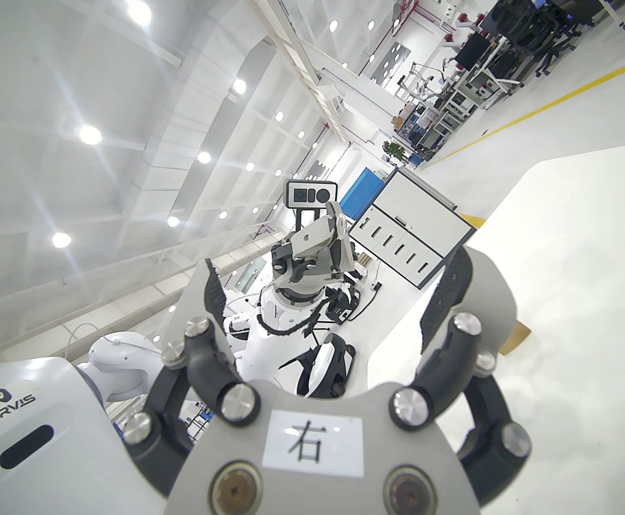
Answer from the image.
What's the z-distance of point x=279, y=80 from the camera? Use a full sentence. The image puts point x=279, y=80 at a depth of 425 centimeters.
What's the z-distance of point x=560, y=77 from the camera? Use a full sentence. The image puts point x=560, y=77 at a depth of 238 centimeters.
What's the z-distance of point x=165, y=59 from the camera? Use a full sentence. The image puts point x=165, y=59 at a depth of 250 centimeters.
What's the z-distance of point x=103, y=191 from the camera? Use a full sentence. The image puts point x=103, y=191 at a depth of 284 centimeters.
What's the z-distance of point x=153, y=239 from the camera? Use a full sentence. The image puts point x=153, y=239 at a depth of 402 centimeters.
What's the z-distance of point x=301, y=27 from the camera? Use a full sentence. The image puts point x=301, y=27 at a depth of 377 centimeters.
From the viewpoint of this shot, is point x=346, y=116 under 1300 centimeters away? yes
